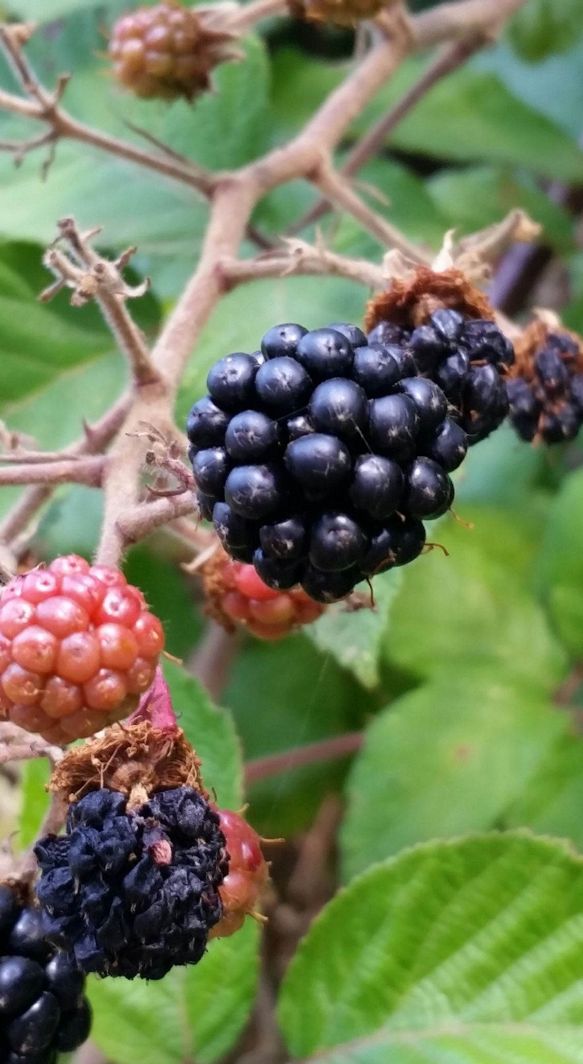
### how long is the thing, the dried brown calyx at (134, 754)
Give it in centimetres.
1.0 cm.

### how far away is the dried brown calyx at (134, 754) from the small side twig at (101, 291)
Give it in centimetres.
3.8 cm.

